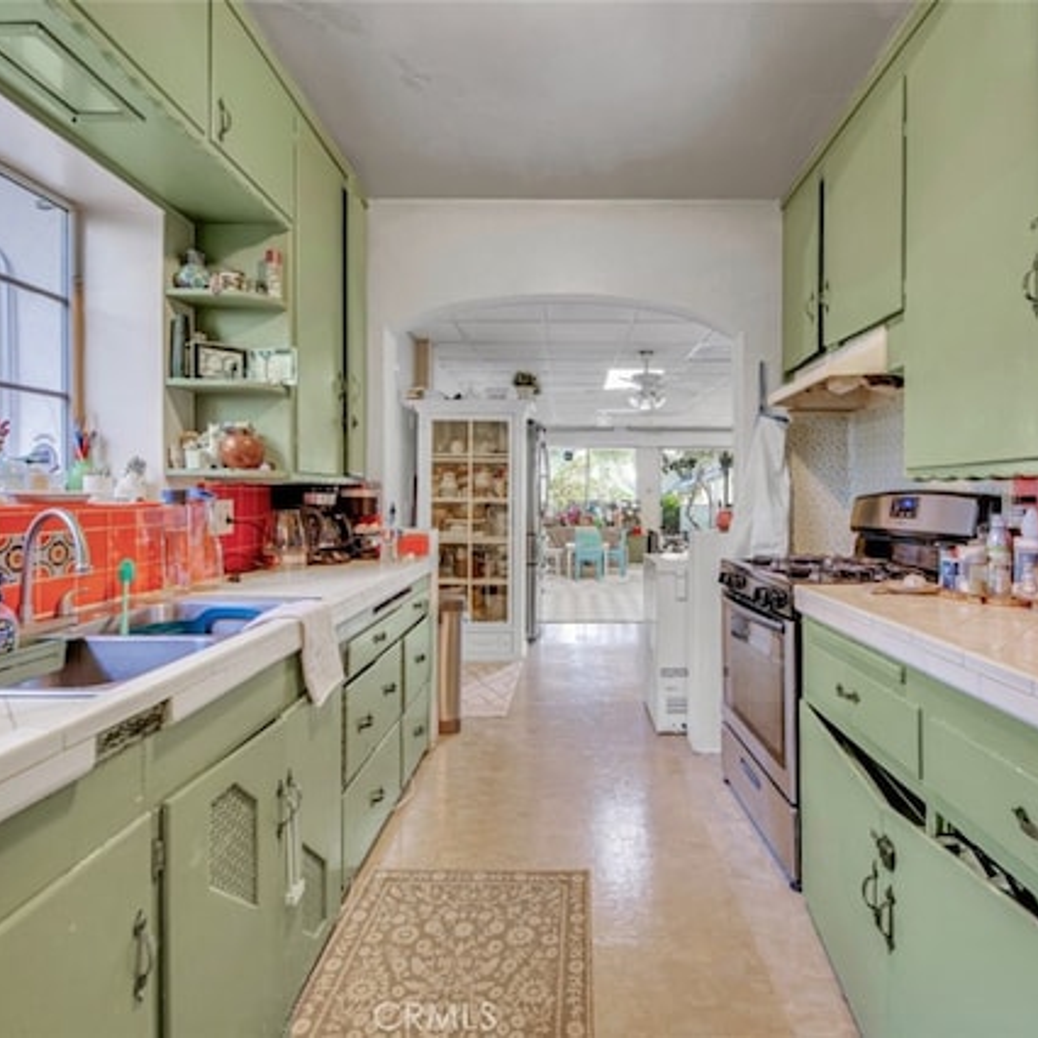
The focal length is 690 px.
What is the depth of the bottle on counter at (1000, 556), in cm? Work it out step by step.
Edge pixels: (999, 512), (1000, 599)
Real size ~ 22.5 cm
Size in the image = sqrt((1000 - 999)**2 + (599 - 512)**2) = 87 px
Distance = focal length * real size / size in the image = 690 * 22.5 / 87 = 178.4 cm
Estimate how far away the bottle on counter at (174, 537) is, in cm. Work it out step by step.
Edge pixels: (175, 488), (176, 587)
Real size ~ 31.0 cm
Size in the image = sqrt((176 - 175)**2 + (587 - 488)**2) = 99 px
Distance = focal length * real size / size in the image = 690 * 31.0 / 99 = 216.1 cm
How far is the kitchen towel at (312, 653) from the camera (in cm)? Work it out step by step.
Edge pixels: (271, 608), (339, 687)
Real size ~ 26.2 cm
Size in the image = sqrt((339 - 271)**2 + (687 - 608)**2) = 104 px
Distance = focal length * real size / size in the image = 690 * 26.2 / 104 = 173.8 cm
